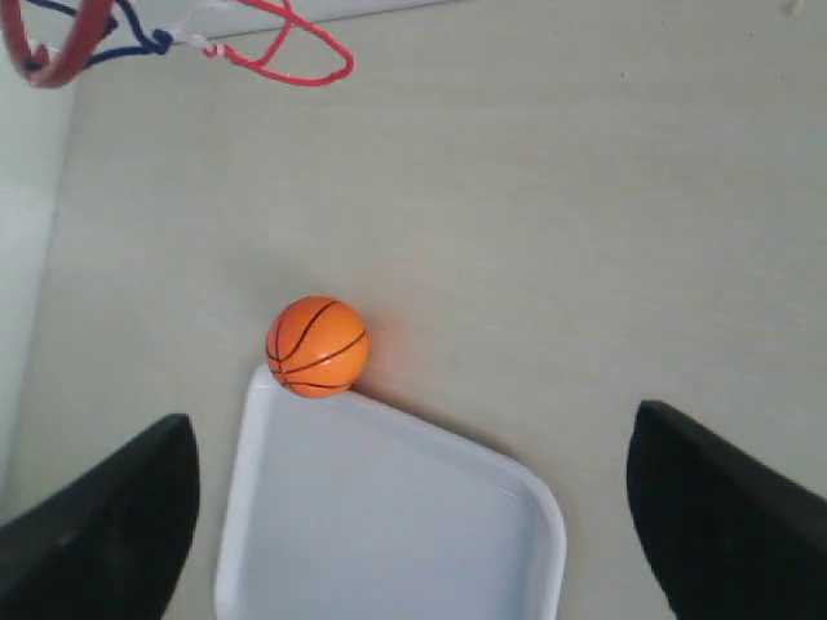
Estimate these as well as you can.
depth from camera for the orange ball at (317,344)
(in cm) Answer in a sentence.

Looking through the camera, the orange ball at (317,344) is about 32.5 cm away.

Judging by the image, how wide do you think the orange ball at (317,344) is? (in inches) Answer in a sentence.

Measured across, the orange ball at (317,344) comes to 2.1 in.

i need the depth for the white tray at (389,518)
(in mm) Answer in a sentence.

From the lens, the white tray at (389,518) is about 350 mm away.

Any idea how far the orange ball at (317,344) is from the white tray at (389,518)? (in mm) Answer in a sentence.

The straight-line distance between the orange ball at (317,344) and the white tray at (389,518) is 107 mm.

